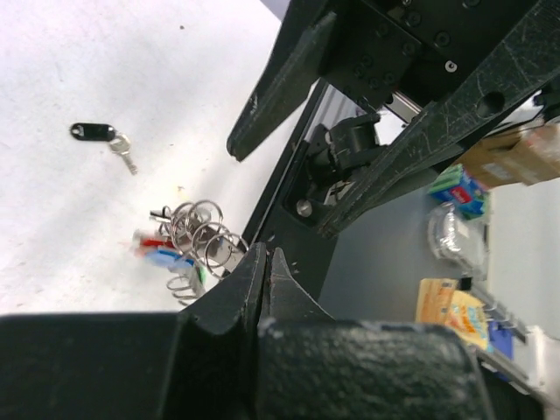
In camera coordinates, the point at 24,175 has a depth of 36 cm.
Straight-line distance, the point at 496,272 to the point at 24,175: 269 cm.
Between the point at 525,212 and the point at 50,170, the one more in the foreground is the point at 50,170.
